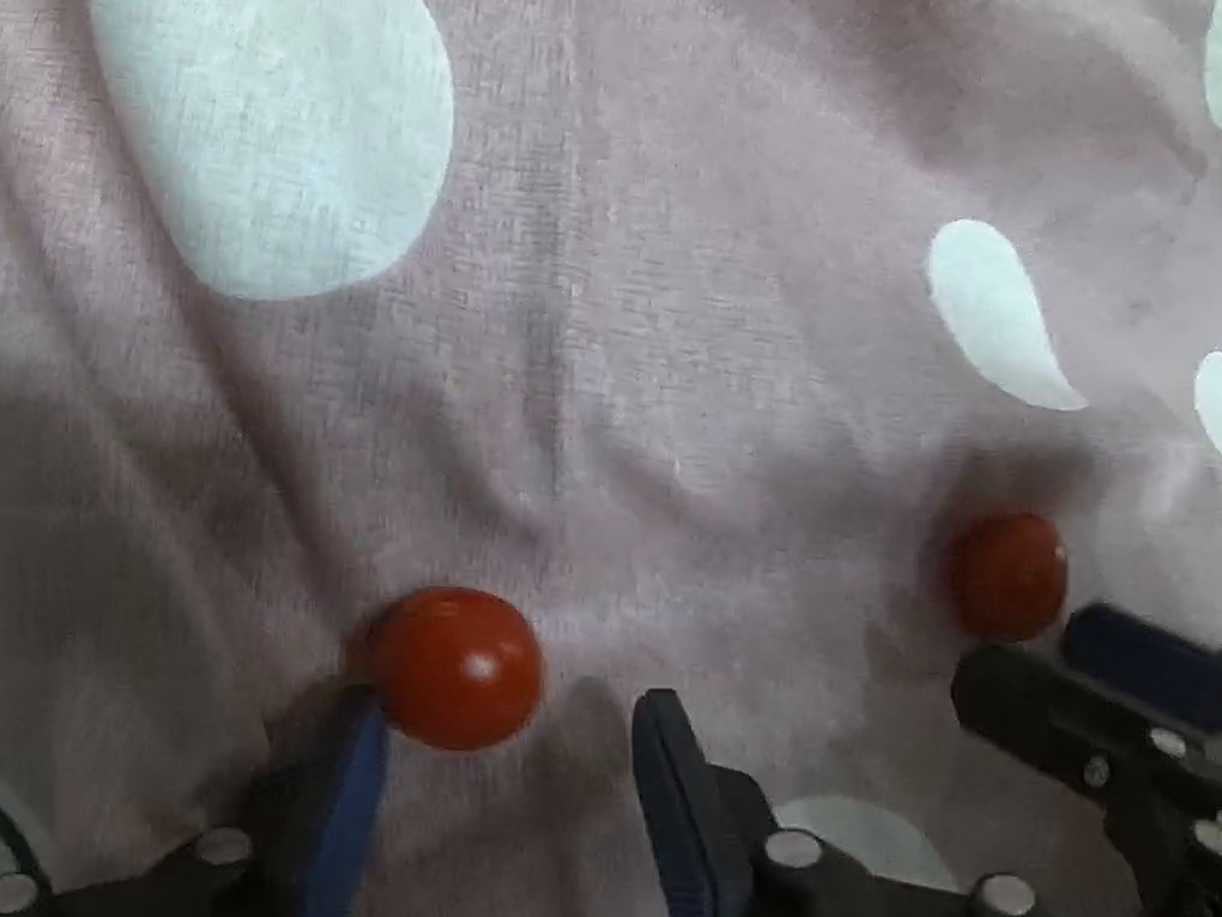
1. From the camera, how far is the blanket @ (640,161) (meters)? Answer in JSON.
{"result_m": 0.119}
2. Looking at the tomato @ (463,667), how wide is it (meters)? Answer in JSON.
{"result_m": 0.027}
